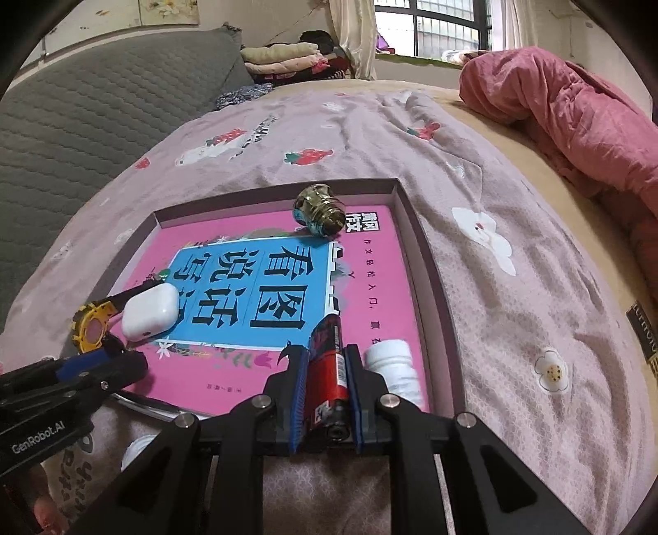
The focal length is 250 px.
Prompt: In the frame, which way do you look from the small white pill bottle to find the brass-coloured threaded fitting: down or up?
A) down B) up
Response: B

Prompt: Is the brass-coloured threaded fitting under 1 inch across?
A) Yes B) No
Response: B

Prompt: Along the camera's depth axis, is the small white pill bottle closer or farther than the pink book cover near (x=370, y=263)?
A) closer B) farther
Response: A

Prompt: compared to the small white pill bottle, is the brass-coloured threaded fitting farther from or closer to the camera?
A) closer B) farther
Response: B

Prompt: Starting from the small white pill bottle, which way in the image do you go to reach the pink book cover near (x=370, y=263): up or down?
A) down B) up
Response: B

